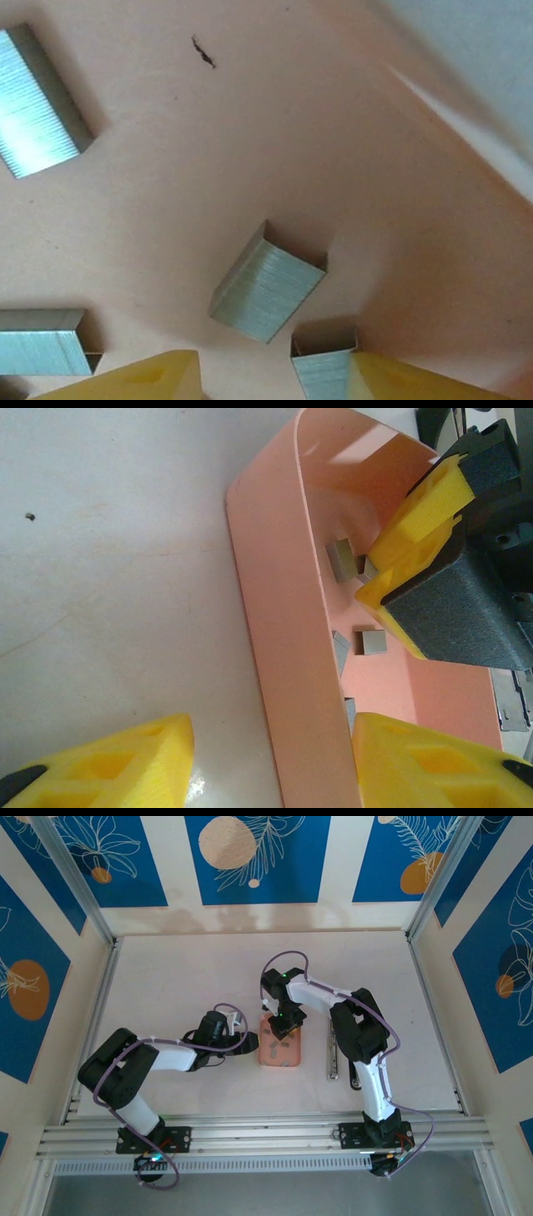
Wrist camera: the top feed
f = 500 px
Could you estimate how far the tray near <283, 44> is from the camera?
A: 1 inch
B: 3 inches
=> B
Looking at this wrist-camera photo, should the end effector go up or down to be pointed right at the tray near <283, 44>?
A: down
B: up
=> B
